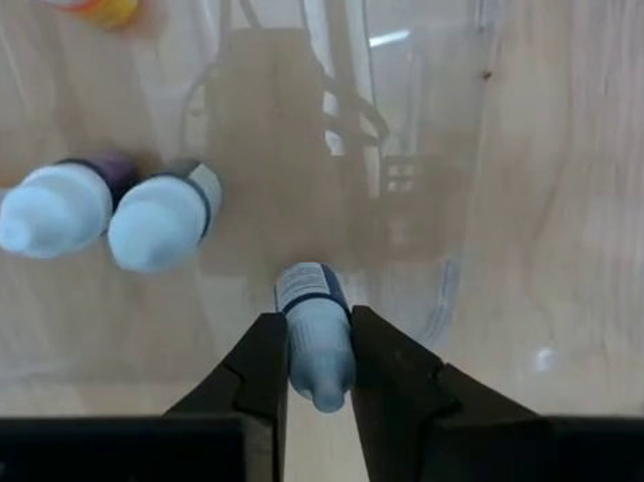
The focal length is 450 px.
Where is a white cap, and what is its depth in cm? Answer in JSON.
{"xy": [54, 217], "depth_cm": 8.9}
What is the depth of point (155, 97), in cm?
11.8
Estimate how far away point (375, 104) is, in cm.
12.0
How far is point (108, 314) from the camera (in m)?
0.140
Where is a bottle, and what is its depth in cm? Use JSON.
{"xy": [308, 296], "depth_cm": 10.6}
